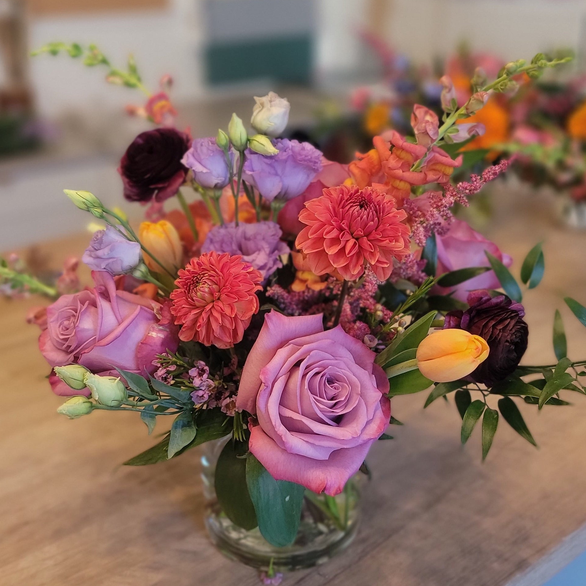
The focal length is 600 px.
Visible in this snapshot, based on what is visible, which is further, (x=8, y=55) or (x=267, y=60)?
(x=267, y=60)

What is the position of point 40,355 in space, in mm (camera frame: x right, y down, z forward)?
(-399, 99, 956)

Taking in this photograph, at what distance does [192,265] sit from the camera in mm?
467

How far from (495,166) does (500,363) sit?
0.51ft

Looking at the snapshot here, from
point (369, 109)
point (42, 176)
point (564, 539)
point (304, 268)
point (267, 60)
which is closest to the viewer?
point (304, 268)

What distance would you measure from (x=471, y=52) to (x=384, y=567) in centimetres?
152

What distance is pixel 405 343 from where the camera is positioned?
476mm

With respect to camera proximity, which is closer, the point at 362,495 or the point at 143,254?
the point at 143,254

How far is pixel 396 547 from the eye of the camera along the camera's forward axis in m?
0.62

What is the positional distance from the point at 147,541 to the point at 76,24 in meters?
2.57

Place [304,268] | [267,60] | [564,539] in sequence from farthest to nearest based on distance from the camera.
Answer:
[267,60]
[564,539]
[304,268]

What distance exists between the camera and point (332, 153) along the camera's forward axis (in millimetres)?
1740

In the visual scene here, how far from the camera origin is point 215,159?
0.52 m

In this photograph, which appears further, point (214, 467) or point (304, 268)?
point (214, 467)

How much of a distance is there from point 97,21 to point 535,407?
2568 millimetres

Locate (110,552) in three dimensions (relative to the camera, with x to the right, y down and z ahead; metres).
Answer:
(-0.19, 0.27, 0.62)

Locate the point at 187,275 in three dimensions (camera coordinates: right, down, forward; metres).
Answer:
(-0.08, -0.01, 0.46)

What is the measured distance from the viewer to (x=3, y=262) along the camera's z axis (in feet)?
2.08

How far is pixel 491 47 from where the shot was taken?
320cm

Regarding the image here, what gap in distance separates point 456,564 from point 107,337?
0.41m

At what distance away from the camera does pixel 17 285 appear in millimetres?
643

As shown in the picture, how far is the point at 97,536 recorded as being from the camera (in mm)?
642

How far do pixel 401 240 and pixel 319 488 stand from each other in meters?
0.19
